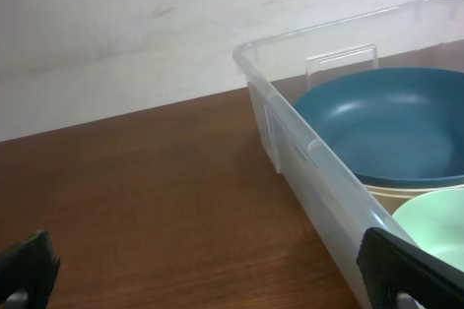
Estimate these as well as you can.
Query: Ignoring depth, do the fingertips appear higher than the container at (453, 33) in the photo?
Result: no
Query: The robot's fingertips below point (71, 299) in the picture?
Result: no
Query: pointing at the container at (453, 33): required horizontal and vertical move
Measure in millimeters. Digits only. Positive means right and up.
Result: [295, 12]
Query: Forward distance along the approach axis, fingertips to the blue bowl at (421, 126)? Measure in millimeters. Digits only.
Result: 252
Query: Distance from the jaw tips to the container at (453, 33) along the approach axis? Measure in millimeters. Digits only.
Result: 330
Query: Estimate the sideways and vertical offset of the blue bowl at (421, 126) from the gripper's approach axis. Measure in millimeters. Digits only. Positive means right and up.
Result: [235, -76]
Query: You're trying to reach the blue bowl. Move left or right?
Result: right
